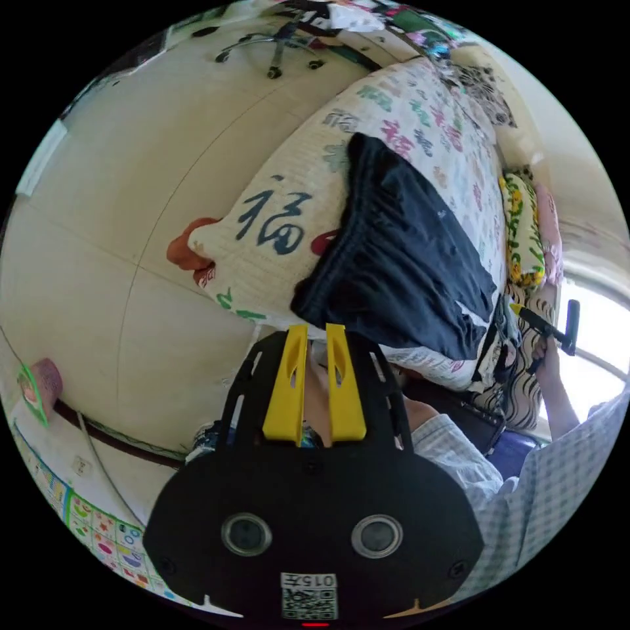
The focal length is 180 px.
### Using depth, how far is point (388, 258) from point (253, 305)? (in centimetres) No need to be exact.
~19 cm

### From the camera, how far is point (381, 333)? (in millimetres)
I'd estimate 270 mm.

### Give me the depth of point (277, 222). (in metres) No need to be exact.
0.19 m, roughly.

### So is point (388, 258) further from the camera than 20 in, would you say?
no

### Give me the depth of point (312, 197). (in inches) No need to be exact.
Somewhere near 8 in.

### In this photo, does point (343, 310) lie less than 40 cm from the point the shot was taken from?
yes

